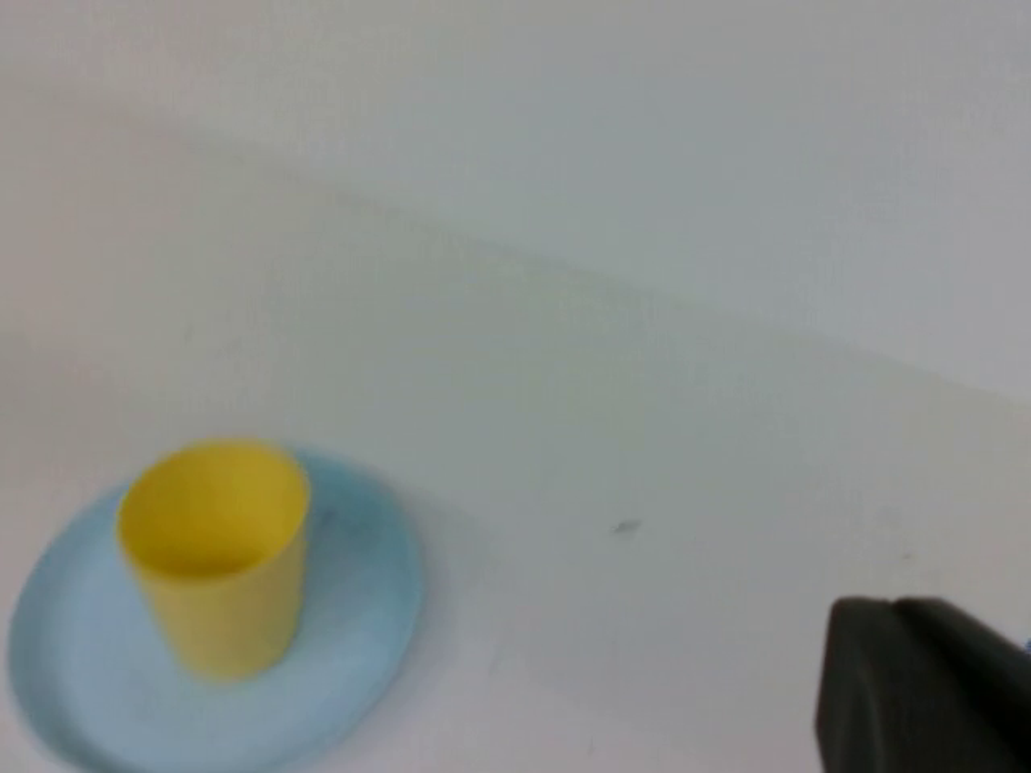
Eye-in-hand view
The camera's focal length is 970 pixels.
Operator: Find the true width of the cup located at [213, 519]. (in meters) Number only.
Robot: 0.074
Operator: Please tell me how long the cup located at [213, 519] is. (in meters) Number only.
Robot: 0.106
Operator: What is the depth value of the plate located at [105, 696] in meters? Number only.
Robot: 0.435
